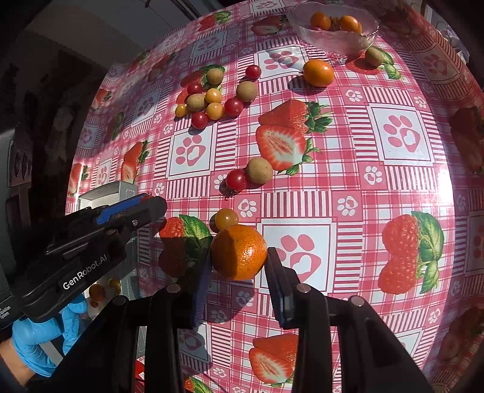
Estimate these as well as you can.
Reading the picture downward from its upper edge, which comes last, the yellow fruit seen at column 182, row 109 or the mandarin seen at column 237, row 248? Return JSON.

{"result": "the mandarin"}

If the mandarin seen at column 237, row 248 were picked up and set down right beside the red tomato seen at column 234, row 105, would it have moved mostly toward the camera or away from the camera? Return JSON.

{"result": "away from the camera"}

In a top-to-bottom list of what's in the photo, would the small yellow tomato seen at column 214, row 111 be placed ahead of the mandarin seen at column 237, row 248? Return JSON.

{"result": "yes"}

